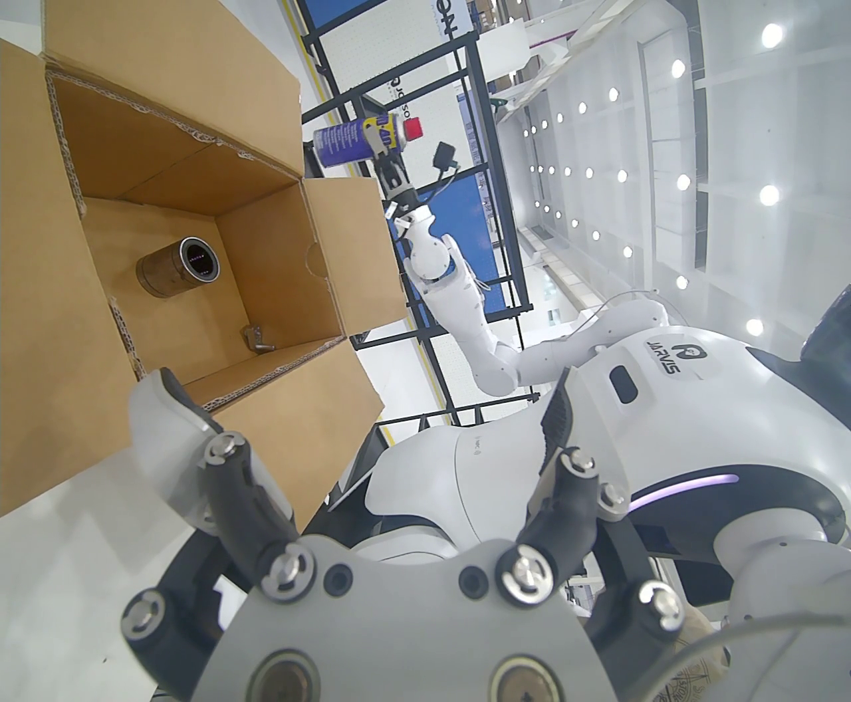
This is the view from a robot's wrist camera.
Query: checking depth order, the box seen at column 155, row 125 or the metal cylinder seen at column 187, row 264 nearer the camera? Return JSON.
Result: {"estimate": "box"}
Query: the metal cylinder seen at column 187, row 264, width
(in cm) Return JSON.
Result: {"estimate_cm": 4.8}
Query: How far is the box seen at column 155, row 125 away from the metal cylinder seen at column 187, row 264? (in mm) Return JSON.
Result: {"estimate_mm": 128}
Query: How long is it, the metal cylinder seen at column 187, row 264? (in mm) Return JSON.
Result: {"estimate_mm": 86}
